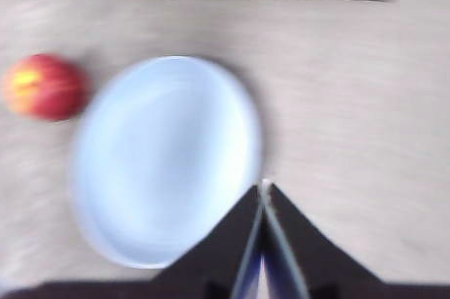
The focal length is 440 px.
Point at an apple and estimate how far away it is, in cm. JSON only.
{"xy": [44, 87], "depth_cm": 44.8}
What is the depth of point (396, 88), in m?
0.371
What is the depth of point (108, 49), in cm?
51.5
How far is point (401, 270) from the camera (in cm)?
33.2
